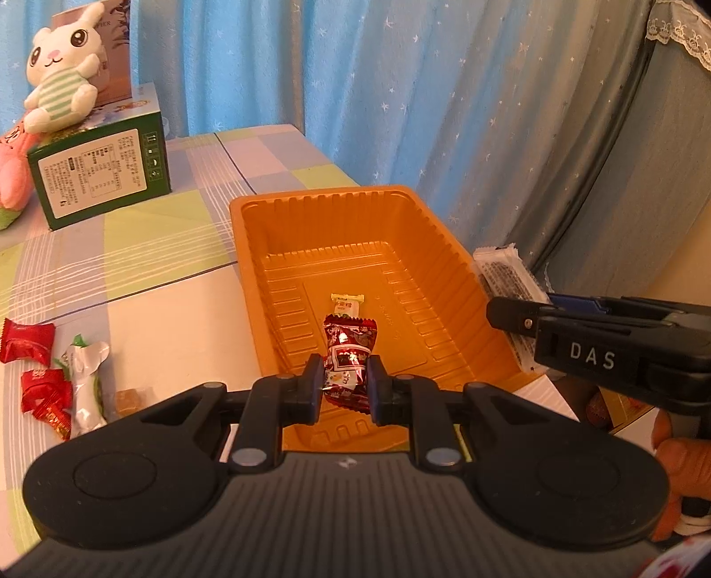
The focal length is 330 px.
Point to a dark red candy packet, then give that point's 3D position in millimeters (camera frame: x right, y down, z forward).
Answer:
(349, 355), at (1, 34, 150)

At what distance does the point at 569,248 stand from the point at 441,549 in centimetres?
122.1

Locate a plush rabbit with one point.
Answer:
[60, 74]

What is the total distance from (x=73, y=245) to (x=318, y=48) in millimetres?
609

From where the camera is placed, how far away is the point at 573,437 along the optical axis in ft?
0.185

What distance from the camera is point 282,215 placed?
34.4cm

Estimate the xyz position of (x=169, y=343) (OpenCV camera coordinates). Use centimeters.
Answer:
(-16.0, 5.7, 26.7)

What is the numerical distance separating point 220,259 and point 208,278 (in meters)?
0.031

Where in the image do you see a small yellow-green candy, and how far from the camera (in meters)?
(347, 305), 0.313 meters

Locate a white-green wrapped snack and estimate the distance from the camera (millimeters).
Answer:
(87, 382), 199 millimeters

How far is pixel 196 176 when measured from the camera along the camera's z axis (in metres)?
0.461

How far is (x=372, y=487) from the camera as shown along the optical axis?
5.2cm

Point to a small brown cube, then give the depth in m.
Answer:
(129, 395), 0.214 m

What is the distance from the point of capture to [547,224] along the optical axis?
106.6cm

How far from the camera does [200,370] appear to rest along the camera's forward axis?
256 millimetres

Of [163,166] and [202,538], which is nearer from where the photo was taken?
[202,538]

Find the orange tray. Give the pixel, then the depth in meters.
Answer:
(337, 206), 0.363 meters

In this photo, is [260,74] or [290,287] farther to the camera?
[260,74]

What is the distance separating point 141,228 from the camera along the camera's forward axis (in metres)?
0.361

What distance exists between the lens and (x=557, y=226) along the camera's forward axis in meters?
1.082

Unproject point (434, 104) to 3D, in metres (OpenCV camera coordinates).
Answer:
(0.228, -0.458, 0.757)

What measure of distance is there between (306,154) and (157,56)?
372mm

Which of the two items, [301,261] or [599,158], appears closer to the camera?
[301,261]
